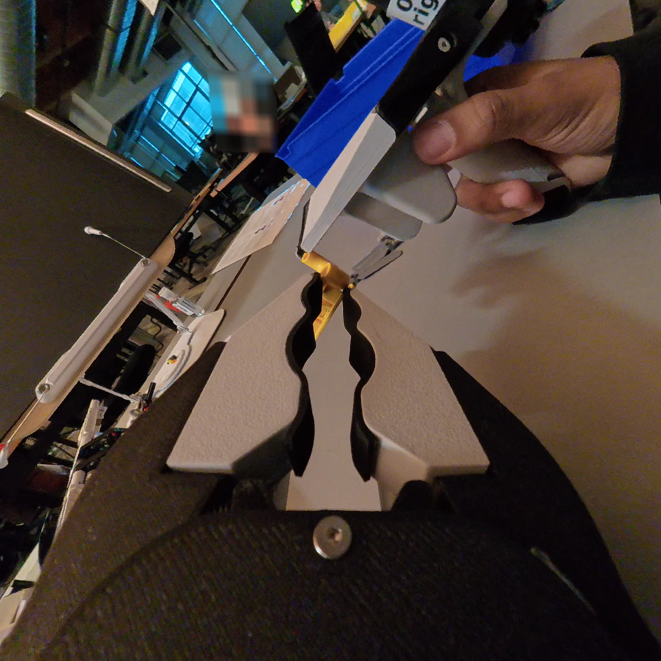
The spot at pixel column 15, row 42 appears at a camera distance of 298.8 cm.
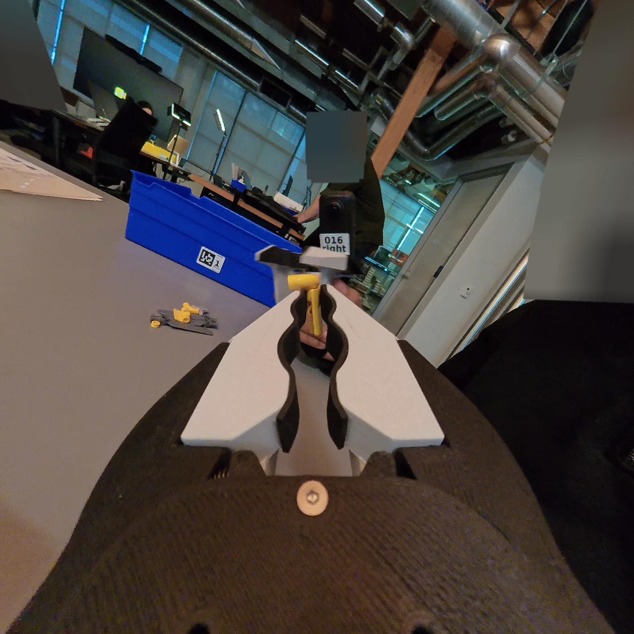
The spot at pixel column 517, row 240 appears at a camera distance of 281.9 cm.
